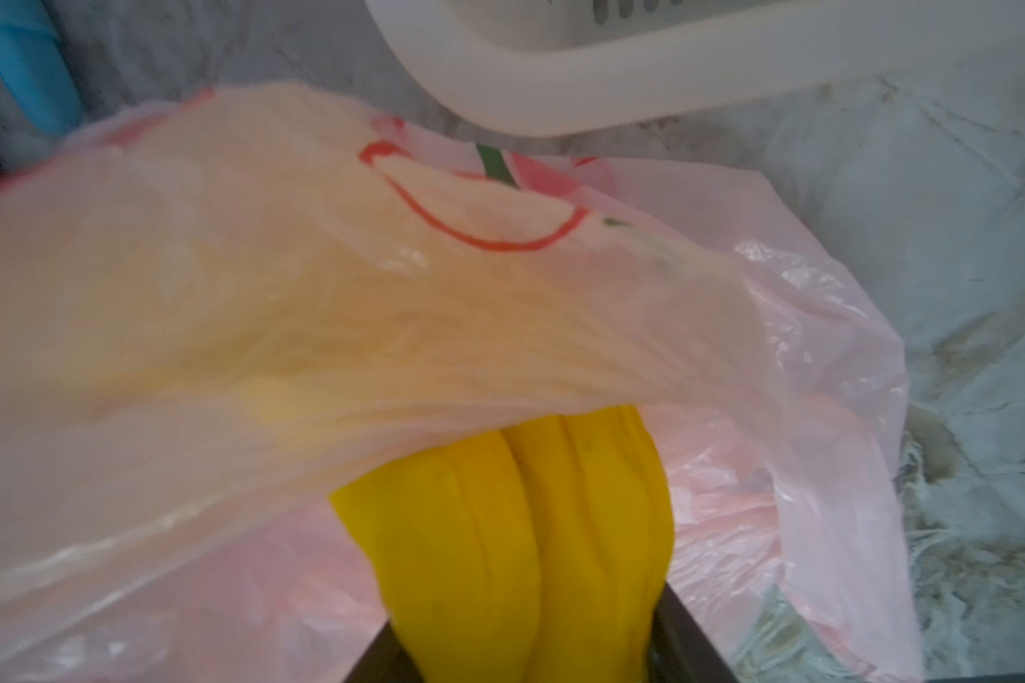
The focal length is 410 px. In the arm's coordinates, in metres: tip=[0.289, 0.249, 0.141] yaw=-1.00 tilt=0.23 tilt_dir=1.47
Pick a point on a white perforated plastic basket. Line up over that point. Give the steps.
White perforated plastic basket: at (534, 66)
Where the gripper would land: (587, 384)
Gap right in the image ≈ -0.006 m
Gap up in the image ≈ 0.105 m
Image right, in the arm's axes = (cos(yaw), sin(yaw)) = (cos(-1.00), sin(-1.00)) = (0.540, -0.841)
Image up, in the arm's axes = (-sin(yaw), cos(yaw)) = (0.841, 0.540)
Move = gap right · image right + gap up · image up = -0.006 · (0.540, -0.841) + 0.105 · (0.841, 0.540) = (0.085, 0.062) m
Goal = tip + move = (0.289, 0.249) + (0.085, 0.062) = (0.374, 0.311) m
Length of the move = √(0.085² + 0.062²) = 0.105 m
Already lined up (within 0.02 m)? 0.105 ≥ 0.02, so no
